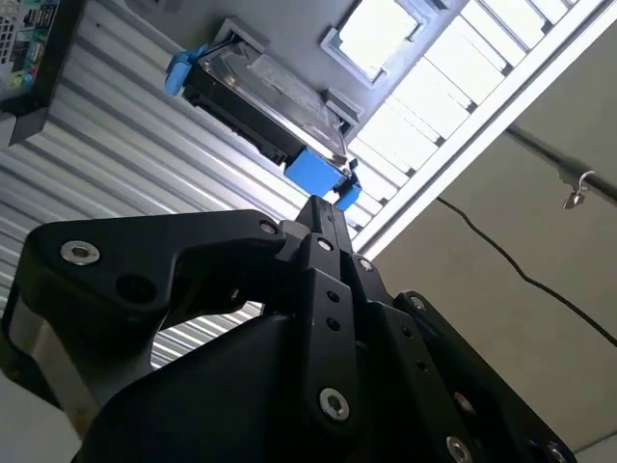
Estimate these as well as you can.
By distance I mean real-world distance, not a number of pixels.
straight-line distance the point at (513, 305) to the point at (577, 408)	75.1 cm
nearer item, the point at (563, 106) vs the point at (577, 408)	the point at (563, 106)
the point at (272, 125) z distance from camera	19.9 cm
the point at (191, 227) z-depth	9.4 cm
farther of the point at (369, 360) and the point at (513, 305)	the point at (513, 305)
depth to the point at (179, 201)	39.4 cm
